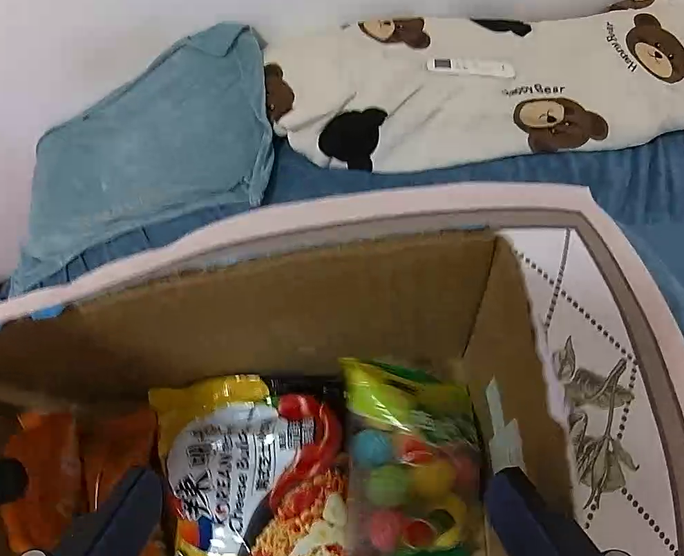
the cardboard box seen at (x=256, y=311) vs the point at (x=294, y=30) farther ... point at (x=294, y=30)
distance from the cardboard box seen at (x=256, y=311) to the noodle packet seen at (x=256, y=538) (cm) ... 10.1
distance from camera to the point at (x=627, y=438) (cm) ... 18.5
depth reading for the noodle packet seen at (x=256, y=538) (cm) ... 16.2
